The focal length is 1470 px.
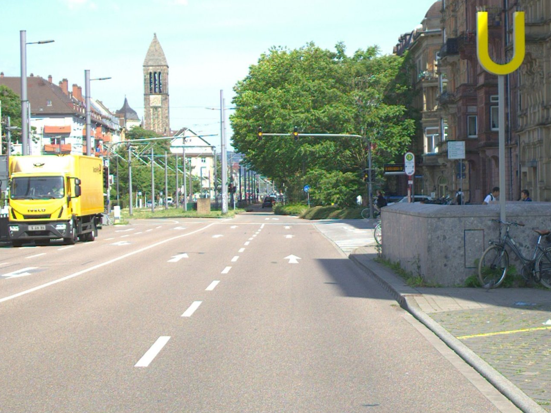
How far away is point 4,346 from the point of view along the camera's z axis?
48.8ft

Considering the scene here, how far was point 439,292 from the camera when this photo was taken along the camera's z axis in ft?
72.2

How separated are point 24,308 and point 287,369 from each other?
780 centimetres

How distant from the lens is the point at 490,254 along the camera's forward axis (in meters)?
23.9

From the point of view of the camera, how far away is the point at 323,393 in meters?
11.5

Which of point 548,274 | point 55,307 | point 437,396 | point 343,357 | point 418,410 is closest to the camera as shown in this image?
point 418,410

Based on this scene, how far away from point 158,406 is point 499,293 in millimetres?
12144

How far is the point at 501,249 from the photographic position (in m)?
23.3

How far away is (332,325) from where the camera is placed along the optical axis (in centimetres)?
1757

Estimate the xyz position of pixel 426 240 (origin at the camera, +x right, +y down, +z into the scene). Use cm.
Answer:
(273, 61, 2673)

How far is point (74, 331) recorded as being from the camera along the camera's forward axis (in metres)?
16.5

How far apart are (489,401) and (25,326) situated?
24.9 ft

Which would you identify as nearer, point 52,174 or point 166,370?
point 166,370

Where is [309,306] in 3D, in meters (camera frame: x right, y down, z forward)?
(0.48, 1.40, 20.83)

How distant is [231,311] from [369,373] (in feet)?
24.6

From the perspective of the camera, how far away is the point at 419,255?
2823 centimetres

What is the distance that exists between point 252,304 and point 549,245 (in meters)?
5.56

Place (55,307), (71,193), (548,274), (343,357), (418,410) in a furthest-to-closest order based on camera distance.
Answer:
(71,193)
(548,274)
(55,307)
(343,357)
(418,410)

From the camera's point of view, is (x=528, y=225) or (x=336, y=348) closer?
(x=336, y=348)

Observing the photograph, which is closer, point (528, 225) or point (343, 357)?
point (343, 357)

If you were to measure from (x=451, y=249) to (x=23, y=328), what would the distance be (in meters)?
9.04

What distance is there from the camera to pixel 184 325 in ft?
57.1

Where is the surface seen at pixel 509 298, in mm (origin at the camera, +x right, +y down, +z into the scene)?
(3379, 1316, 21286)
